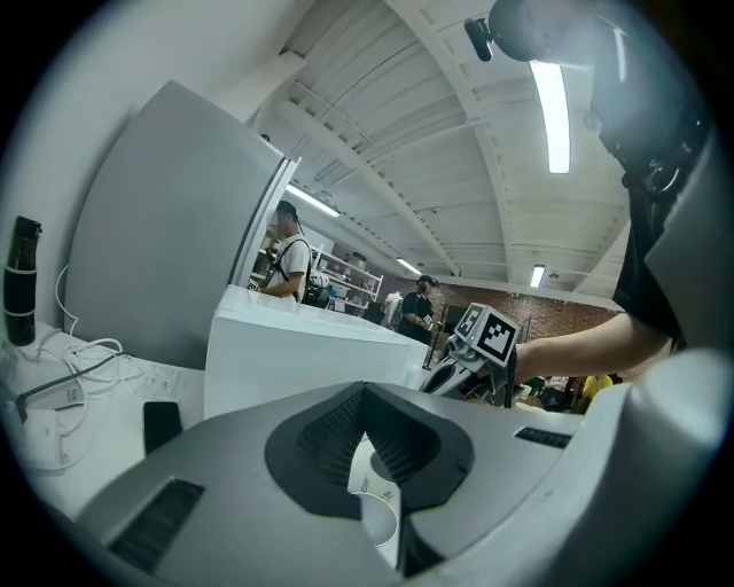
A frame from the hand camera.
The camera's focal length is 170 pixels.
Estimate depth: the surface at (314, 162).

About 225.8 centimetres from the camera.

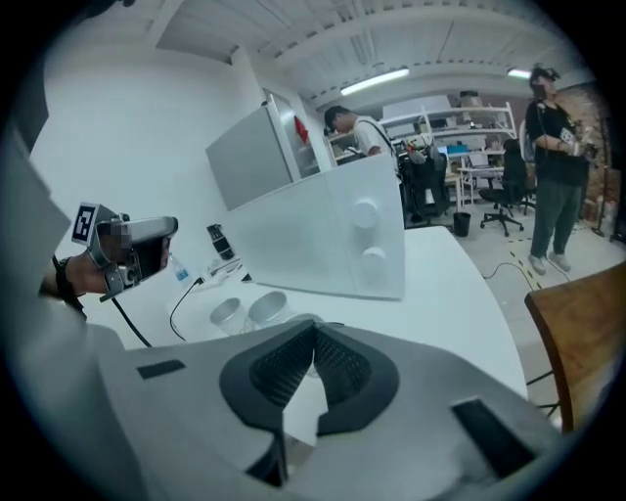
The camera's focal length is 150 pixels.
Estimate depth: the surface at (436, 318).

About 19.0 centimetres from the camera.

